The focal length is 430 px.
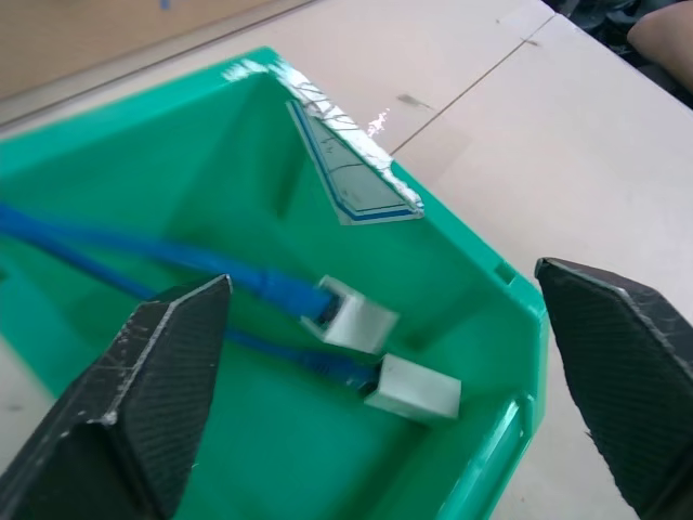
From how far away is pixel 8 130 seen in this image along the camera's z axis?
0.22 m

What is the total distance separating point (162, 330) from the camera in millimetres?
67

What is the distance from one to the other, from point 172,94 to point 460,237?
0.12 meters

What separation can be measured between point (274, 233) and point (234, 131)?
53mm

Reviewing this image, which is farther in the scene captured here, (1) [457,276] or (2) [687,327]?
(1) [457,276]

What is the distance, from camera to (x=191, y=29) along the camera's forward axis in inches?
11.20

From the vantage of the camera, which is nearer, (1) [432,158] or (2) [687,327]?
(2) [687,327]

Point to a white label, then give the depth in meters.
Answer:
[357,178], 0.179 meters

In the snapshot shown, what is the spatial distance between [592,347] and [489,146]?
0.960ft

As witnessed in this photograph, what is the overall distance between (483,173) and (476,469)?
0.23 m

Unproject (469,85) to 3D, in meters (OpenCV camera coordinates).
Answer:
(0.111, -0.160, 0.386)

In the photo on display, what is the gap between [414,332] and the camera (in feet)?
0.66

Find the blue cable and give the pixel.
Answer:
(162, 251)

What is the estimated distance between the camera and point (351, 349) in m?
0.20

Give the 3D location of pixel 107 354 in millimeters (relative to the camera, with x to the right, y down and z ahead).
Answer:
(-36, 14, 63)

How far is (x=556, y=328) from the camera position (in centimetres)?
9.1

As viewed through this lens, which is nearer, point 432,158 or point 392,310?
point 392,310

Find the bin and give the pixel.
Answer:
[162,142]

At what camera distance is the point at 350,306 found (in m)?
0.18

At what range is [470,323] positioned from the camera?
0.18 metres

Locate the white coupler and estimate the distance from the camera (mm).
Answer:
(357, 319), 189 mm
